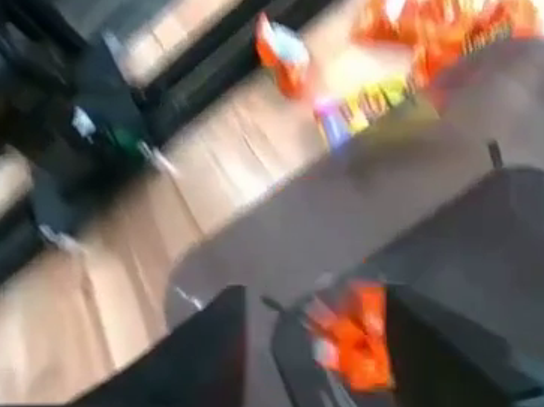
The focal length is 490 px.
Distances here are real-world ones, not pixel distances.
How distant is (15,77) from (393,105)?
0.795 feet

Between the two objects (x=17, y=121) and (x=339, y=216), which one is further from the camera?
(x=17, y=121)

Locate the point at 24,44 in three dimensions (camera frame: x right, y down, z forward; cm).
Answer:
(-17.4, -11.2, 34.8)

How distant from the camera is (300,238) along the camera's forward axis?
267 mm

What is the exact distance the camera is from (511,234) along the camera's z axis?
239 millimetres

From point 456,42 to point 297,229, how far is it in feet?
0.499

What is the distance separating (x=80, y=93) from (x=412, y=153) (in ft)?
0.972

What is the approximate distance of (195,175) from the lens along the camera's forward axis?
381 mm

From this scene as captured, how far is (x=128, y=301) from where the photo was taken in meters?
0.352

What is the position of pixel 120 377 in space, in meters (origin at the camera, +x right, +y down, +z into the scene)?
(-0.020, 0.024, 0.065)

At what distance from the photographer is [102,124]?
1.334 ft

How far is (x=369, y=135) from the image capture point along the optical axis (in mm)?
290

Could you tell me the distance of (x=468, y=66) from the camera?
0.225m

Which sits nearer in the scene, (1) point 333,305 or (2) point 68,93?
(1) point 333,305

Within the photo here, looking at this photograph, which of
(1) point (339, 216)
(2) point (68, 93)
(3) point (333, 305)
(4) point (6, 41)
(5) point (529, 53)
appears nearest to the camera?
(5) point (529, 53)

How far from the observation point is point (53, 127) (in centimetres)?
36.7

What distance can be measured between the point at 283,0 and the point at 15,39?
20.6 centimetres
